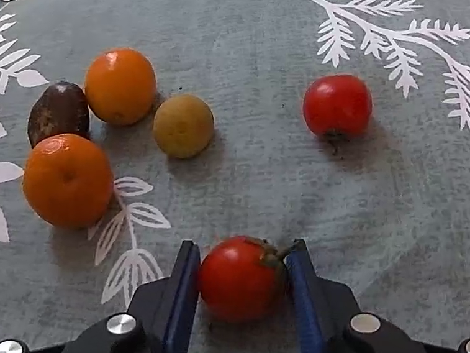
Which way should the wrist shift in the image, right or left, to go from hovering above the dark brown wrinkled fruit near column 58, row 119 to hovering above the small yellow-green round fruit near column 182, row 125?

right

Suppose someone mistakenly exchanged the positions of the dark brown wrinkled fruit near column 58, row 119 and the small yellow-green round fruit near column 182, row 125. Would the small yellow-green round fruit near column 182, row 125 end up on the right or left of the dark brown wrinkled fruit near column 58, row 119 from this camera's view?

left

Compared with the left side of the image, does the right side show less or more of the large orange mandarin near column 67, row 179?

less

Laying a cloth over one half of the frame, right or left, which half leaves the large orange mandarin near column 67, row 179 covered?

left

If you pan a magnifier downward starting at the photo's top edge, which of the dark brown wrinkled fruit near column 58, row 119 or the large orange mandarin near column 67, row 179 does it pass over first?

the dark brown wrinkled fruit

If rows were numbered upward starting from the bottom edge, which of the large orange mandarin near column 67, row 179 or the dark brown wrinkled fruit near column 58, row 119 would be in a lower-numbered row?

the large orange mandarin

